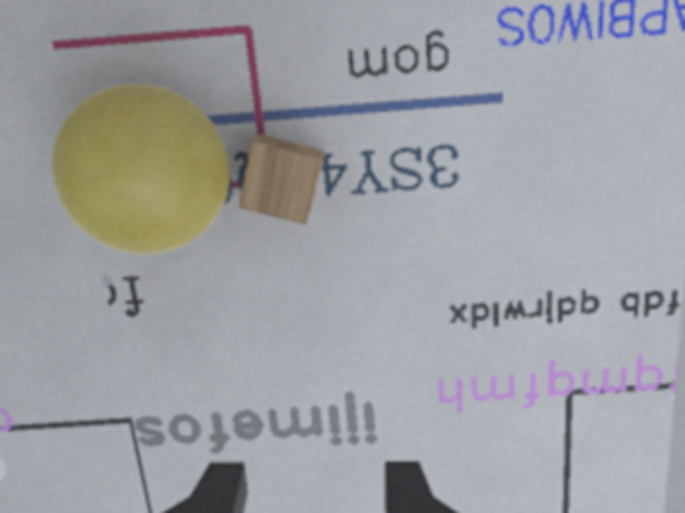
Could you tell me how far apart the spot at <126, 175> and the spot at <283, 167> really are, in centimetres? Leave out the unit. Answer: 6.1
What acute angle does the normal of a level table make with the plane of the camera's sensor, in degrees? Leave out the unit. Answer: 74
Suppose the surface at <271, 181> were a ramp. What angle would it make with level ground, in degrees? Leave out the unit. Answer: 0
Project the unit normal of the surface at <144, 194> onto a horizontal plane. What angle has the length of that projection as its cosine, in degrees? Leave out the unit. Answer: 70
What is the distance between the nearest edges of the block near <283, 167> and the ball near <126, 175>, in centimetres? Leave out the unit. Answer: 0.5
